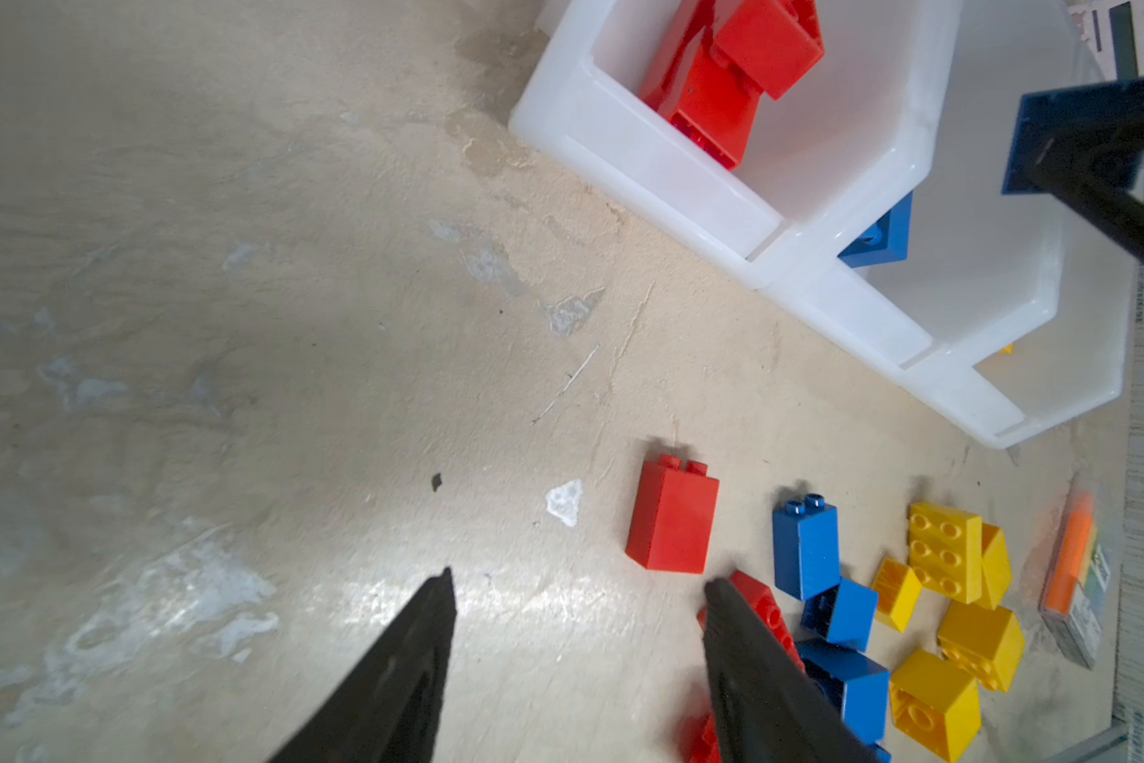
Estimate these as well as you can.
Ignoring the half of the frame that the blue brick at (850, 677) is in, which half remains to look at, right or left?
Answer:
left
The small blue lego at (805, 522) lands on which side, left or right, if the image is flipped top-to-bottom?
Answer:
right
Would a gripper nudging the blue brick at (850, 677) straight to the image's closest side edge push it left or right?
Answer:
right
